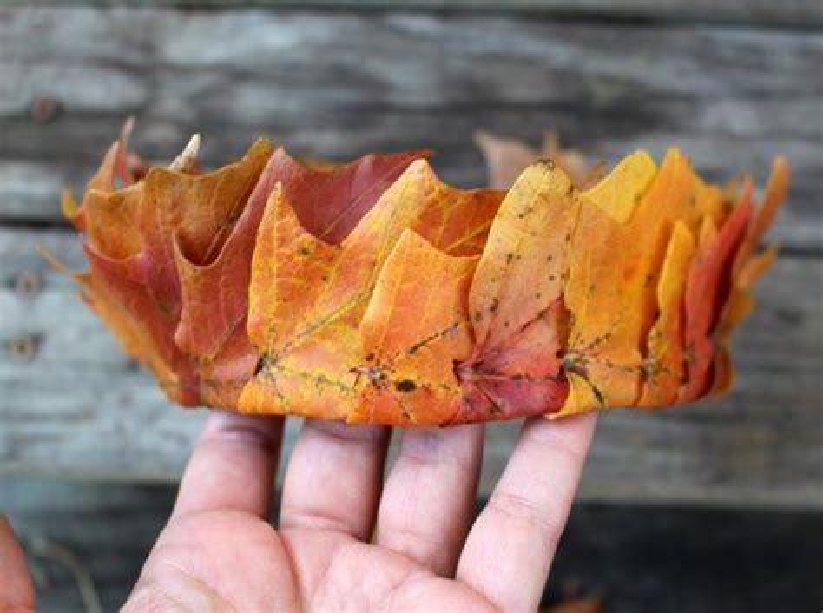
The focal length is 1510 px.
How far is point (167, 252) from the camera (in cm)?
32.7
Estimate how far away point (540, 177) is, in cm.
30.6
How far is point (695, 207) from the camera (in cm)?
34.4
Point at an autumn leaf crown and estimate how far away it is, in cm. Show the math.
Location: (422, 283)
Edges: (79, 273), (750, 283)
Size in pixels = √((750 - 79)² + (283 - 273)²) = 671 px
Actual size ≈ 14.3 cm
Distance = focal length × actual size / size in pixels = 1510 × 14.3 / 671 = 32.2 cm
